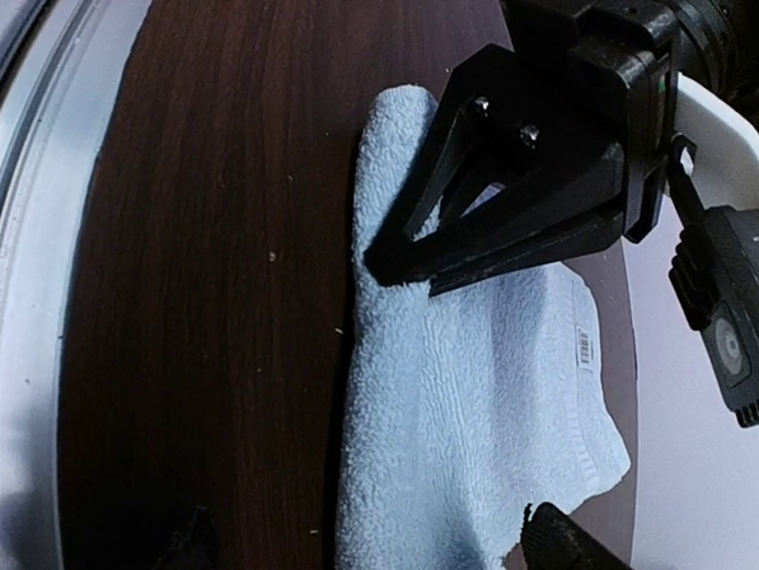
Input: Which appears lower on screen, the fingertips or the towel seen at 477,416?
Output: The fingertips.
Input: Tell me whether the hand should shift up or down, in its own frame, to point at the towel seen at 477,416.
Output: Down.
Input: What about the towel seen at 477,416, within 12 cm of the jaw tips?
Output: Yep.
